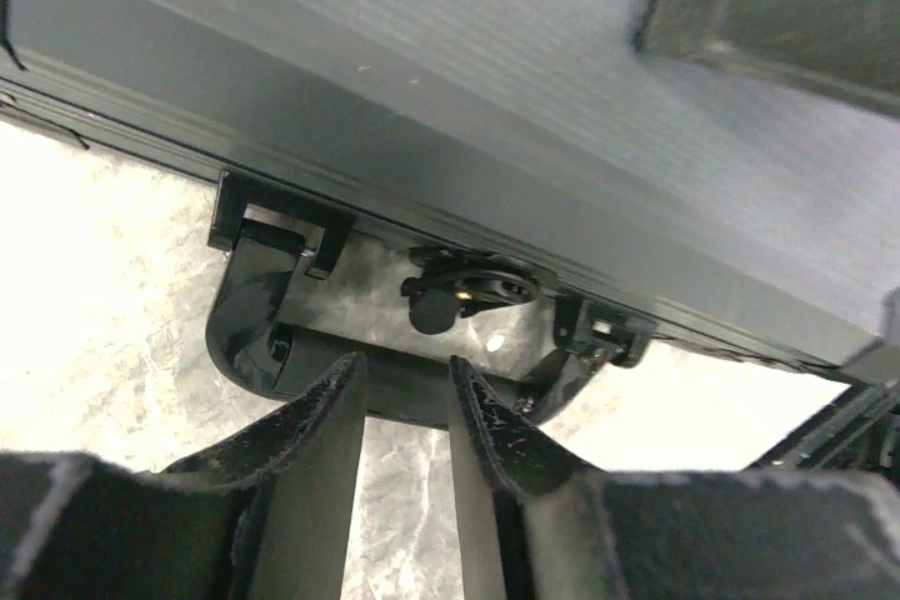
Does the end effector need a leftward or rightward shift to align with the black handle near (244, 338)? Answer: Looks like left.
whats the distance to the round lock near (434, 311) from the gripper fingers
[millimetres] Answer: 28 millimetres away.
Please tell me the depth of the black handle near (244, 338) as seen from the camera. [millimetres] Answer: 156 millimetres or so.
